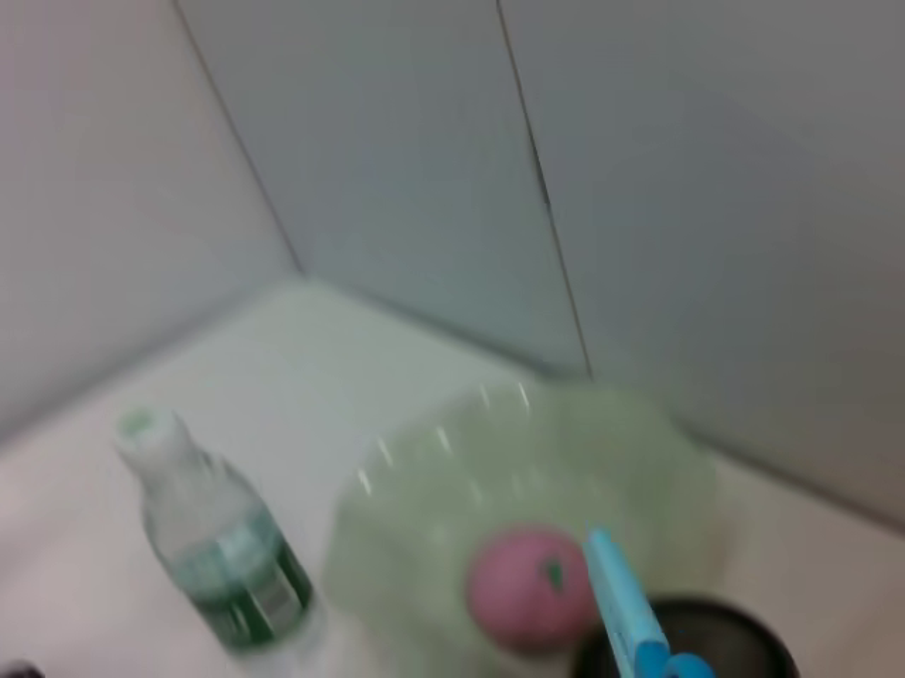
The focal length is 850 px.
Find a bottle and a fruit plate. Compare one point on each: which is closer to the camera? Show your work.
Bottle: pixel (218, 543), depth: about 43.5 cm
Fruit plate: pixel (526, 452), depth: about 55.3 cm
Comparison: 43.5 < 55.3
Closer: bottle
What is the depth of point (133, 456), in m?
0.405
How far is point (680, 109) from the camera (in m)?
0.422
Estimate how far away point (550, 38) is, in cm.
45.8
